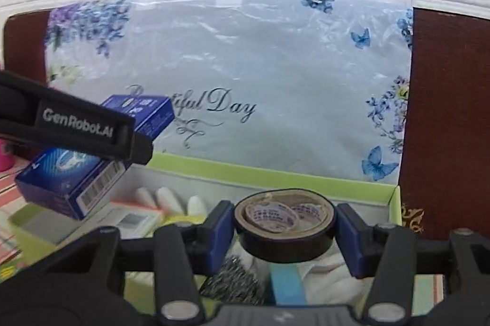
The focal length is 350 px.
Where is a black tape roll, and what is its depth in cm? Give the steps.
Position in the image: (270, 239)
Opposite edges: (235, 226), (334, 226)
Apparent size = 334 - 235 = 99 px
Physical size ~ 3.6 cm
Distance = focal length * physical size / apparent size = 350 * 3.6 / 99 = 12.7 cm
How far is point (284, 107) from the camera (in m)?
0.36
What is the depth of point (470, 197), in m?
0.34
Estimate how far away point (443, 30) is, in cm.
30.6
